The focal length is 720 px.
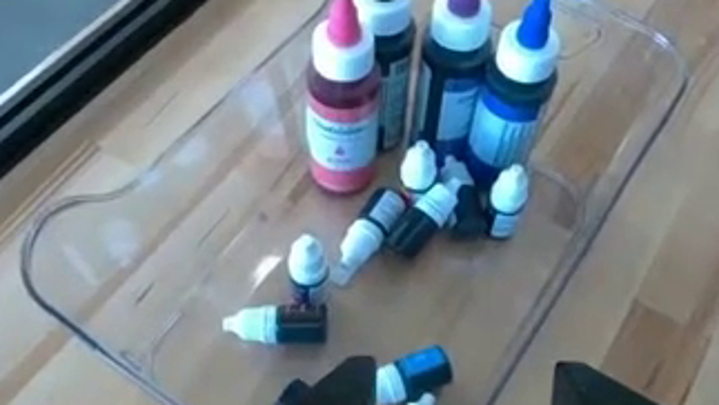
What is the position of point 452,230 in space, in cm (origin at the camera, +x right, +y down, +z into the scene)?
(5.1, 1.5, 38.6)

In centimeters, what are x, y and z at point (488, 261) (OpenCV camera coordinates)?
(6.9, 3.1, 37.8)

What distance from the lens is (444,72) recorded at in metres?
0.35

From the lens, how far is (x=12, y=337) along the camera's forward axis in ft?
1.14

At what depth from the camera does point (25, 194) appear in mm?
394

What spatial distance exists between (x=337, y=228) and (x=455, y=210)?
63 mm

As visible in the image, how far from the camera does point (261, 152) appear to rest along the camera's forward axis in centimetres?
41.7

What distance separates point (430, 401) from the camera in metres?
0.32

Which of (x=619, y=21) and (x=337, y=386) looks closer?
(x=337, y=386)

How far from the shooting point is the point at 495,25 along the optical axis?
486mm

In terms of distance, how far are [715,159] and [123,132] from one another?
0.35 meters

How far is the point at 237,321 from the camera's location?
349mm

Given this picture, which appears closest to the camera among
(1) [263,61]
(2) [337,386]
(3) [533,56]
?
(2) [337,386]

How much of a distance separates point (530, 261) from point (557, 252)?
0.02m

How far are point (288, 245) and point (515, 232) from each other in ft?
0.40

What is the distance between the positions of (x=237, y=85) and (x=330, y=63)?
0.428 feet

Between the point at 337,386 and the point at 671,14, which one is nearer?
the point at 337,386

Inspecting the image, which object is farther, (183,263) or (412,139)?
(412,139)

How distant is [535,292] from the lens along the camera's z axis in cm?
36.8

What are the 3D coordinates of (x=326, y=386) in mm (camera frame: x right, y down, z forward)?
(-4, 24, 92)

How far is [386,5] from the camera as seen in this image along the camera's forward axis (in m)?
0.34

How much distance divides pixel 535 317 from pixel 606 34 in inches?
8.86

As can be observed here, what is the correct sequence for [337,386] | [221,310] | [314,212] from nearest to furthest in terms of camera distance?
1. [337,386]
2. [221,310]
3. [314,212]
